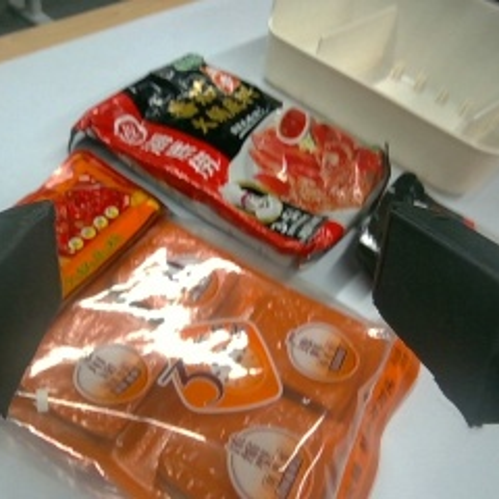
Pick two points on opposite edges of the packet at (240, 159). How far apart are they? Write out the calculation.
True size ~ 19.1 cm
Opposite edges: (116, 95), (356, 218)
Apparent size = sqrt((356 - 116)**2 + (218 - 95)**2) = 270 px
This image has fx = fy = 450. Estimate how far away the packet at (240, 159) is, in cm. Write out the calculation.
Depth = focal length * true size / apparent size = 450 * 19.1 / 270 = 31.8 cm
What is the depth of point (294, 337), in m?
0.231
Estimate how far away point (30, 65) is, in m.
0.403
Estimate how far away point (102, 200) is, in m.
0.299
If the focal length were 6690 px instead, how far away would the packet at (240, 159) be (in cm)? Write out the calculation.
Depth = focal length * true size / apparent size = 6690 * 19.1 / 270 = 473.3 cm
